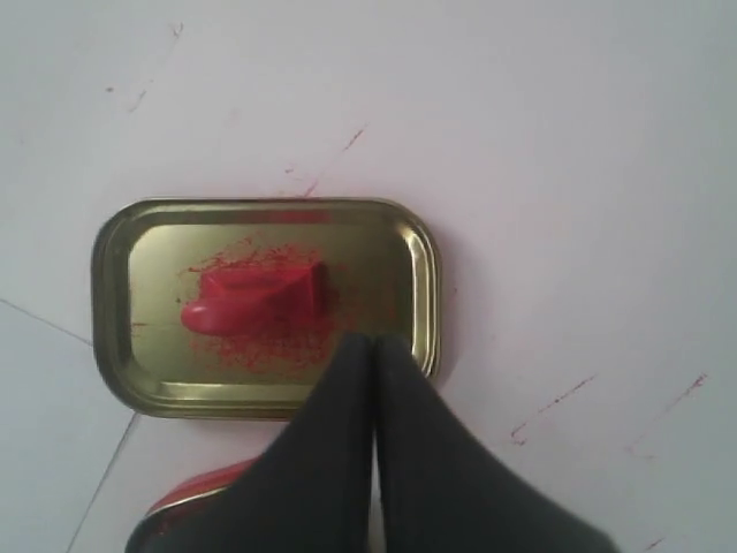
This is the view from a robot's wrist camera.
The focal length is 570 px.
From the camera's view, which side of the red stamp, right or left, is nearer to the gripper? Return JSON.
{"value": "right"}
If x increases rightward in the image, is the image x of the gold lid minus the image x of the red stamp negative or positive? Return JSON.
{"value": "positive"}
